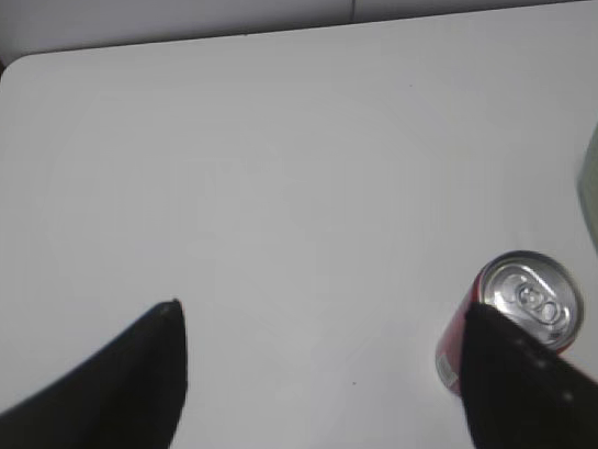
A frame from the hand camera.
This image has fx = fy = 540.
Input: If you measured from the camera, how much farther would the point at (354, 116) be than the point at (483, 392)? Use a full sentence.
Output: The extra depth of the point at (354, 116) over the point at (483, 392) is 41.7 centimetres.
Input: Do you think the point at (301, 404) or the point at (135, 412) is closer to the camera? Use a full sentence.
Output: Between the point at (135, 412) and the point at (301, 404), the nearer to the camera turns out to be the point at (135, 412).
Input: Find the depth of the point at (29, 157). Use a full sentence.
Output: The distance between the lens and the point at (29, 157) is 51.2 centimetres.
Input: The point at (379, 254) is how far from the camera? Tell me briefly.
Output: The point at (379, 254) is at a depth of 45.8 centimetres.
